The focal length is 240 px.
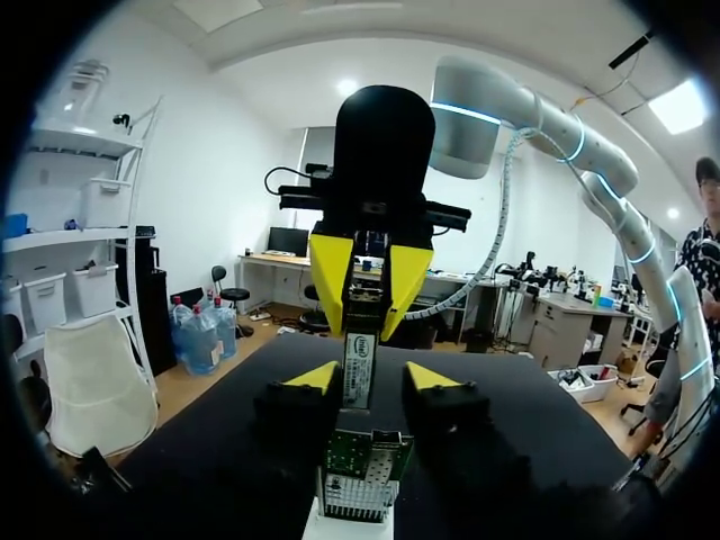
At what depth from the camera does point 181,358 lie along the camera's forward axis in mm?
1288

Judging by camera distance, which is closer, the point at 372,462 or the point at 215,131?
the point at 372,462

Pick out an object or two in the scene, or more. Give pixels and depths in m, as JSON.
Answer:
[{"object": "optical module", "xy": [360, 365], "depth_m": 0.097}, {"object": "network card", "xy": [368, 456], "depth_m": 0.106}]

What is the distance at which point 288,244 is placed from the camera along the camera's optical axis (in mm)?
3085

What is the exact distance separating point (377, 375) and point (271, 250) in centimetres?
307.1

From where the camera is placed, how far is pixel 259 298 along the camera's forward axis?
9.711ft

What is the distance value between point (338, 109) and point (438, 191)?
63.51 inches

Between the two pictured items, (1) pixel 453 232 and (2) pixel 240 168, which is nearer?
(2) pixel 240 168

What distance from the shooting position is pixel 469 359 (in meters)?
0.529

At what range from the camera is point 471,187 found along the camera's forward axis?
105.67 inches

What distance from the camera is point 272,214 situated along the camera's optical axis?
3069mm

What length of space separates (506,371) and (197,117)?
8.788ft

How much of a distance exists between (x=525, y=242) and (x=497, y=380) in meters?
2.815

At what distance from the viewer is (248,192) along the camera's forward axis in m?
2.447

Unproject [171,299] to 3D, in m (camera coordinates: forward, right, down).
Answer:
(1.463, -1.681, 0.208)

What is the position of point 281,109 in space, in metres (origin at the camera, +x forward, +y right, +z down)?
(2.246, -1.100, -2.041)

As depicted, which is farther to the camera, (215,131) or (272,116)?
(272,116)

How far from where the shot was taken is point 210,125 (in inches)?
61.13
